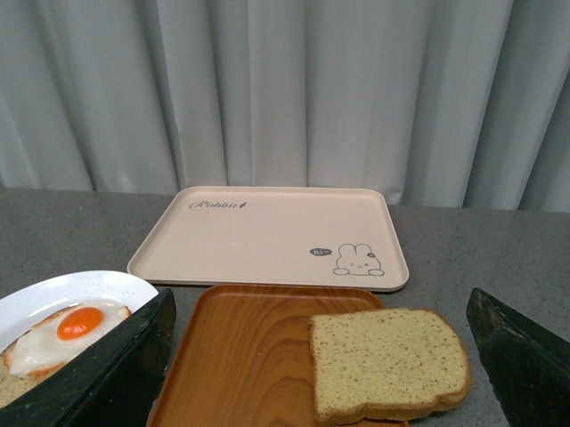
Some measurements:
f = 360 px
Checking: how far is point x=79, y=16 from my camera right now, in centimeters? 53.8
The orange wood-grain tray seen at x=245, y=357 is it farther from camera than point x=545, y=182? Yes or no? No.
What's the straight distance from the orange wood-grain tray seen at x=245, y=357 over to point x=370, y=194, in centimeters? 39.2
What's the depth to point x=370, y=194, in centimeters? 65.0
